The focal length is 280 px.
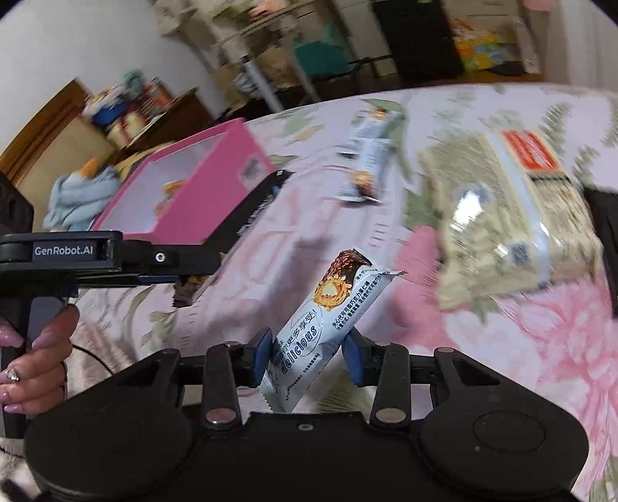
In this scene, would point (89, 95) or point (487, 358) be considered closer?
point (487, 358)

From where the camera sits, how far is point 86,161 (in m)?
0.992

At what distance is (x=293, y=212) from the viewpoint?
336mm

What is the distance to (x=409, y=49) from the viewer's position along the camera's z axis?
1060mm

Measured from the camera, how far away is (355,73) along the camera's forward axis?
1.209 meters

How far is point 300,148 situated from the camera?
0.424 meters

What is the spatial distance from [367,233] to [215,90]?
1939 millimetres

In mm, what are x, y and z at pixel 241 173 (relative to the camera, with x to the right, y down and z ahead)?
(-83, -123, 355)

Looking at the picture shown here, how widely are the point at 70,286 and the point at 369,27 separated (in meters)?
1.728

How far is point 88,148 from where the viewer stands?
0.992 metres

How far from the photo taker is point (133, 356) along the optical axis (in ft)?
1.092

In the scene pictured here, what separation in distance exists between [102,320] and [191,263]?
17.45 inches

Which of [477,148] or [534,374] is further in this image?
[477,148]

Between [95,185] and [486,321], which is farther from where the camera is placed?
[95,185]

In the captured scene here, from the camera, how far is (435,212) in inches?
9.35

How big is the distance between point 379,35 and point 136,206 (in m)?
1.529

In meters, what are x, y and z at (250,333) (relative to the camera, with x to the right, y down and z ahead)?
(-0.051, 0.061, 0.264)

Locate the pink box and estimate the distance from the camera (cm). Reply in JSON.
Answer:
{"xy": [201, 182], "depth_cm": 30.4}
